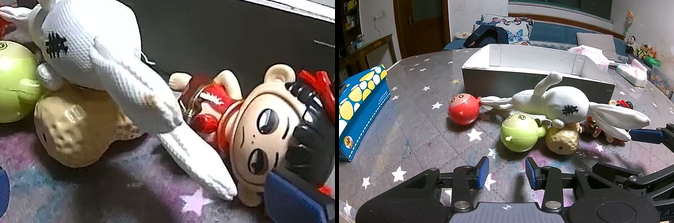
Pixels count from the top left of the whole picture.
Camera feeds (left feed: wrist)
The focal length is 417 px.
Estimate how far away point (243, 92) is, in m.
0.258
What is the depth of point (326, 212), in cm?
9.0
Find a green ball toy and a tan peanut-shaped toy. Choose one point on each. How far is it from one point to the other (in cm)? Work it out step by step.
Green ball toy: at (2, 80), depth: about 22.5 cm
Tan peanut-shaped toy: at (75, 130), depth: about 19.8 cm
Gap across the image: about 5.1 cm
Depth gap = 22.5 - 19.8 = 2.7 cm
Distance = sqrt(gap across the image^2 + depth gap^2) = sqrt(5.1^2 + 2.7^2) = 5.8 cm
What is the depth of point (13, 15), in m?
0.294
